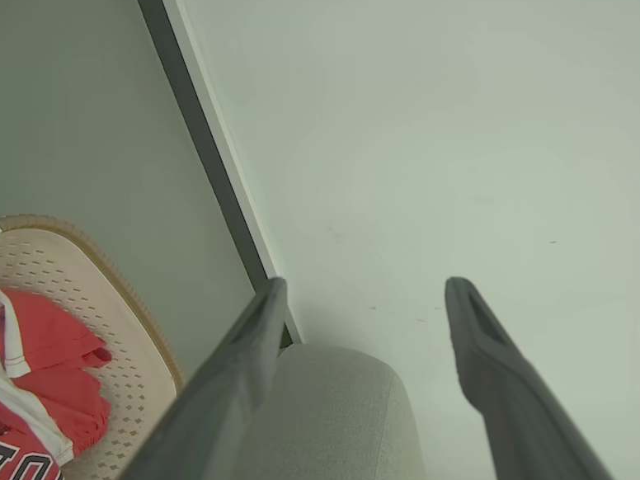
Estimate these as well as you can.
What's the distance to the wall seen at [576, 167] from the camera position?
57.7 centimetres.
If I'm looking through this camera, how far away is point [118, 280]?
40.2 centimetres.
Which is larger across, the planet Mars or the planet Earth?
Earth is larger across than Mars.
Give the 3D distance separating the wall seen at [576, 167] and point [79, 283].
66.7 centimetres.
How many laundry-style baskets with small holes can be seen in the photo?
There is one basket.
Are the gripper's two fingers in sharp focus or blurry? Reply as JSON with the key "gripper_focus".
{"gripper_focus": "blurry"}
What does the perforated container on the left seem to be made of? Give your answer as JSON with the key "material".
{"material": "plastic"}
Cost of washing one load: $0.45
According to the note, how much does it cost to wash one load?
$0.45 per load
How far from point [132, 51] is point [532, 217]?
67.2 centimetres.
